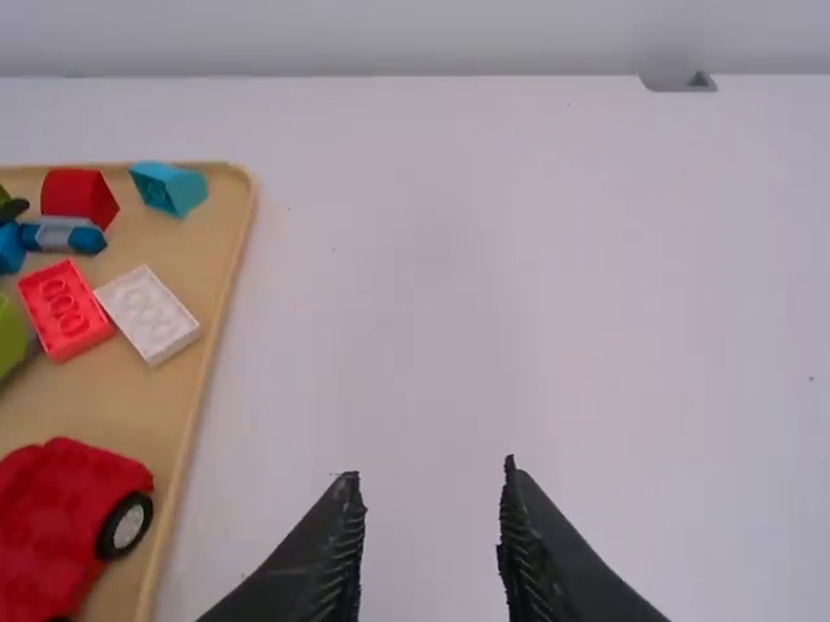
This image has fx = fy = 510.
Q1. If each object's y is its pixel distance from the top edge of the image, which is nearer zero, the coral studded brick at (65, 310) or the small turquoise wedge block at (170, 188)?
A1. the small turquoise wedge block

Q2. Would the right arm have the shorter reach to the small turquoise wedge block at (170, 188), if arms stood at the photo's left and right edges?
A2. no

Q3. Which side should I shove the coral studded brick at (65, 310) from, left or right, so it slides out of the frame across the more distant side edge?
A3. left

